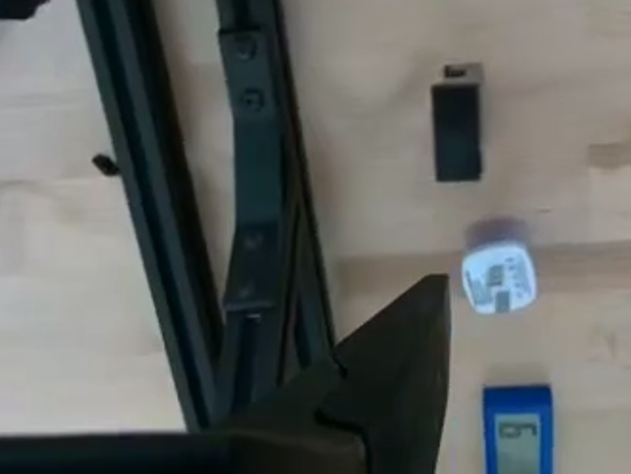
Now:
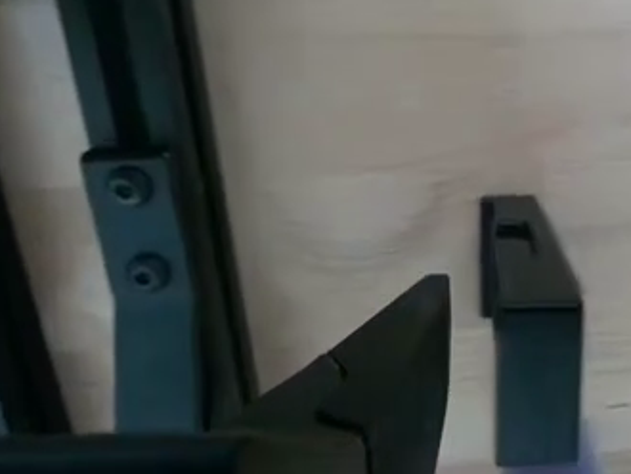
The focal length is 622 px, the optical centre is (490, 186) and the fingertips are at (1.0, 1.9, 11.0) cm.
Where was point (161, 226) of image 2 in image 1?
[260, 72]
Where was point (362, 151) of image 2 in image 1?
[372, 39]
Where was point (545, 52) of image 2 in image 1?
out of view
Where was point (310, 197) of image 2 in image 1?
[342, 70]
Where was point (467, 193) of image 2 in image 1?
[436, 64]
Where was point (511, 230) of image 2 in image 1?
[464, 87]
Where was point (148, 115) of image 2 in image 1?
[252, 8]
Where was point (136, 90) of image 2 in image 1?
out of view
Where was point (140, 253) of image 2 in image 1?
[248, 88]
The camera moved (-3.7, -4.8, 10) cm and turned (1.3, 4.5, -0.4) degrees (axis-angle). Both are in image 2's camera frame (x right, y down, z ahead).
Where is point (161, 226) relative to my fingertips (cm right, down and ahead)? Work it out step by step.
Same point in image 1: (260, 72)
Lens distortion: small
Corrected for the turn = (260, 72) rotated by (-1.3, -4.5, 0.4) degrees = (205, 81)
Parallax in y = 81 - 226 = -145 px
Pixels from centre = 81 - 186 = -105 px
Depth = (focal length × move down - pixels from centre × move ahead) / parallax = (622 × (-4.8) - (-105) × 10) / (-145) = (-2985.6 - (-1050)) / (-145) = -1935.6 / (-145) = 13.3 cm
Right of the camera = (x - centre x) × depth / focal length = (161 - 490) × 13.3 / 622 = -7.0 cm
Down from the camera = (y - centre y) × depth / focal length = (226 - 186) × 13.3 / 622 = 0.9 cm
From the fingertips = (right, down, depth) - fingertips = (-7.0, 0.9, 13.3) - (1.0, 1.9, 11.0) = (-8.0, -1.0, 2.3) cm
Is that point where the fingertips would close? no
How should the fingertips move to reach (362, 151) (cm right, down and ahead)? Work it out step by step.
Same point in image 1: (372, 39)
Lens distortion: small
Corrected for the turn = (372, 39) rotated by (-1.3, -4.5, 0.4) degrees = (322, 50)
Parallax in y = 50 - 151 = -101 px
Pixels from centre = 50 - 186 = -136 px
Depth = (focal length × move down - pixels from centre × move ahead) / parallax = (622 × (-4.8) - (-136) × 10) / (-101) = (-2985.6 - (-1360)) / (-101) = -1625.6 / (-101) = 16.1 cm
Right of the camera = (x - centre x) × depth / focal length = (362 - 490) × 16.1 / 622 = -3.3 cm
Down from the camera = (y - centre y) × depth / focal length = (151 - 186) × 16.1 / 622 = -0.9 cm
From the fingertips = (right, down, depth) - fingertips = (-3.3, -0.9, 16.1) - (1.0, 1.9, 11.0) = (-4.3, -2.8, 5.1) cm
Is that point where the fingertips would close? no
